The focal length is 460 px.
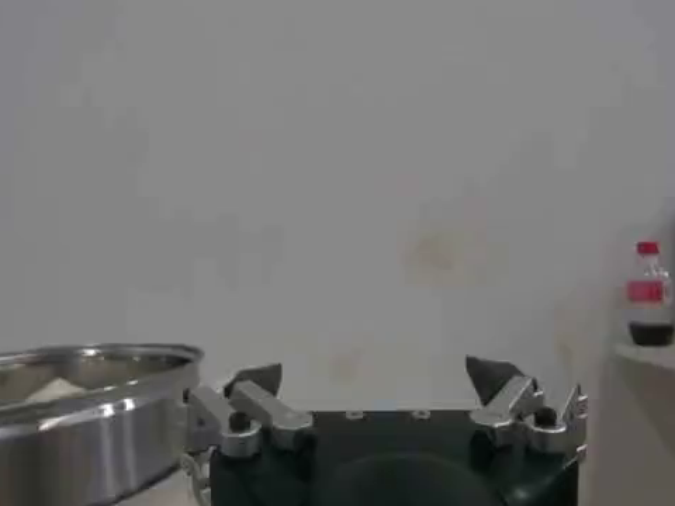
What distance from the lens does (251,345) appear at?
2.442 feet

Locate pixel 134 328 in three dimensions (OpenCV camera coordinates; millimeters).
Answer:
(-316, 117, 722)

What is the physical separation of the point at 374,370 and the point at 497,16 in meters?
0.654

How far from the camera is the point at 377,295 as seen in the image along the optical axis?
0.769 meters

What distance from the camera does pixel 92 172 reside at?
0.710 meters

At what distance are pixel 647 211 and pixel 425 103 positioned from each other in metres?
0.469

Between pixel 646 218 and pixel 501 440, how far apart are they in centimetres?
89.4

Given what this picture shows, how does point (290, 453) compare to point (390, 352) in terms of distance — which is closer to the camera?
point (290, 453)

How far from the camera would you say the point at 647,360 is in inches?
27.47

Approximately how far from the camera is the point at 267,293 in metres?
0.748

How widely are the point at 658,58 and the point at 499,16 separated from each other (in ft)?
1.075

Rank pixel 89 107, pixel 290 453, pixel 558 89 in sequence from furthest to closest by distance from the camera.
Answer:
pixel 558 89 > pixel 89 107 > pixel 290 453

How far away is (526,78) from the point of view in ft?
2.646

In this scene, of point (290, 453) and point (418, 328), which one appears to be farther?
point (418, 328)

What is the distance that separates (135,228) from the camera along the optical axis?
721 millimetres

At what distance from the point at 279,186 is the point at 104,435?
503mm

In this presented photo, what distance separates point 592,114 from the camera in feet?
2.697

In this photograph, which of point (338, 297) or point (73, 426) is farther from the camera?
point (338, 297)

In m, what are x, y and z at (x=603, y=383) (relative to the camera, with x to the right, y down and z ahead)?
(0.489, 0.238, 0.812)

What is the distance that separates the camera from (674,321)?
0.756 metres

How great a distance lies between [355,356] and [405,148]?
0.360m

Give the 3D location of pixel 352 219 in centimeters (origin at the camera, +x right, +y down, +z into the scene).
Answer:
(2.5, -5.5, 76.5)

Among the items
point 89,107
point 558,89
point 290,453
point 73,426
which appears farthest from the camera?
point 558,89
